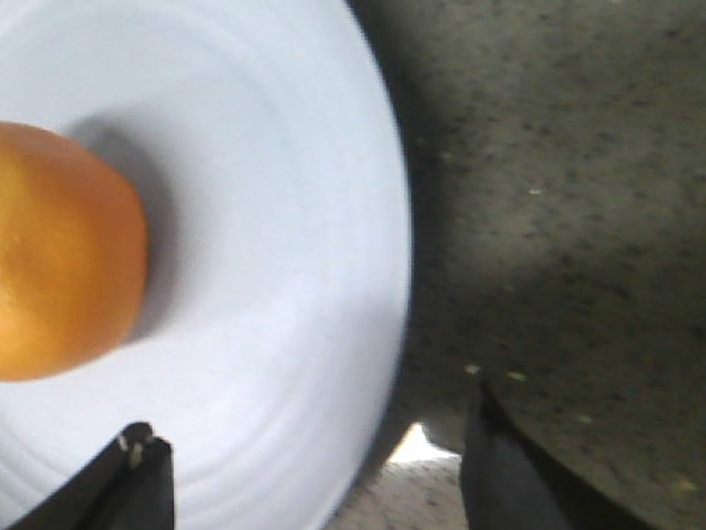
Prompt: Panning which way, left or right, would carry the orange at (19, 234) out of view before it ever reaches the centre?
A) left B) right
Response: B

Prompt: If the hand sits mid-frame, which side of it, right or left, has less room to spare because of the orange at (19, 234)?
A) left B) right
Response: A

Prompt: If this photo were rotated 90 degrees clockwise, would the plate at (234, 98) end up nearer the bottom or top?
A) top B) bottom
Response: A

